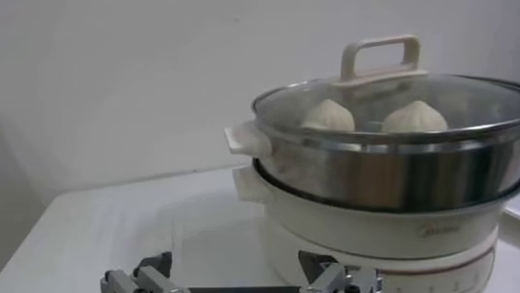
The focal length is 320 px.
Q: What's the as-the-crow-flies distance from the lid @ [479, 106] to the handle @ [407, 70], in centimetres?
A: 8.4
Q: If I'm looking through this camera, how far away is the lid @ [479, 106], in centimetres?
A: 30.4
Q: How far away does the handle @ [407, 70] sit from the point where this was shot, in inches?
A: 14.1
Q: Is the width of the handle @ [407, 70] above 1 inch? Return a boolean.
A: True
